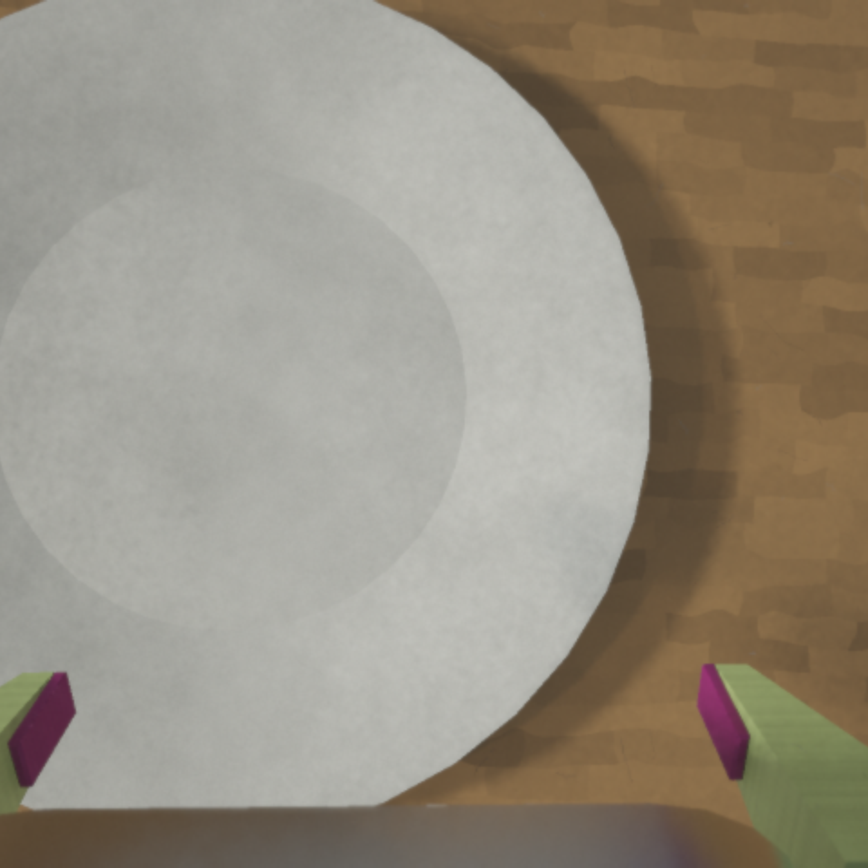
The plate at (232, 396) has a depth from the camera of 25.5 cm.
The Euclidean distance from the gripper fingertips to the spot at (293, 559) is 12.2 cm.
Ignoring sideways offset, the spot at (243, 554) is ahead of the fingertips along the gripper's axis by 10.8 cm.
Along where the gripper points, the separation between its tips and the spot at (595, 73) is 20.0 cm.
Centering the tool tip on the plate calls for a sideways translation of 5.7 cm to the left.
